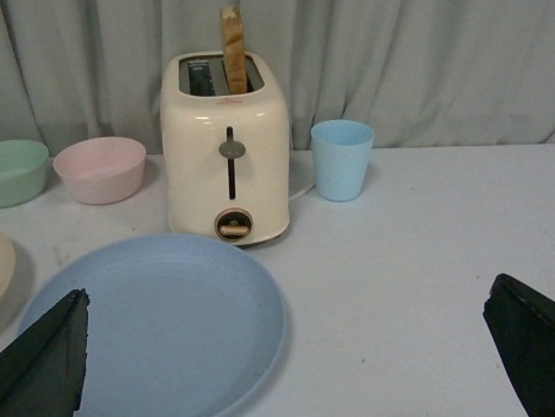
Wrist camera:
Input: I'm aiming for the blue plate at column 161, row 330: left or right from here?
Output: Left.
Input: tcp to the blue plate at column 161, row 330 along the approach axis, how far
Output: About 0.231 meters.
